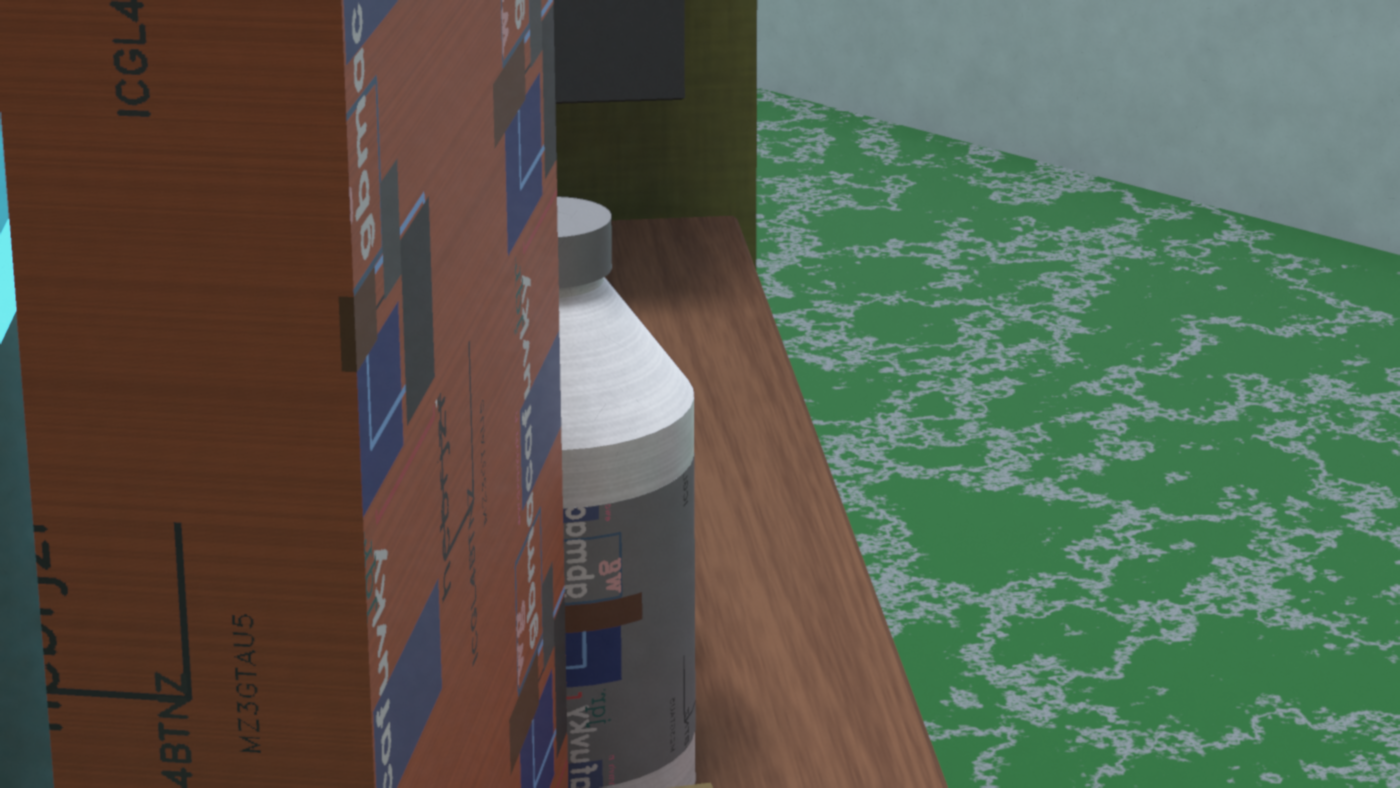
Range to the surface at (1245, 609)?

I'd estimate 2.89 m.

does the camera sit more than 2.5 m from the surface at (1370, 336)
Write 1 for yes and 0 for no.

1

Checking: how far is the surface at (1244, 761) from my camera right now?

Close to 2.64 m.

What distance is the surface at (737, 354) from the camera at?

1.20 m from the camera.

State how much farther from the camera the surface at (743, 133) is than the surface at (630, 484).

About 0.49 m further away.

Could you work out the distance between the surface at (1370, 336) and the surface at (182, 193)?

approx 2.95 m

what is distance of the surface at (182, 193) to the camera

I'd say 0.60 m.

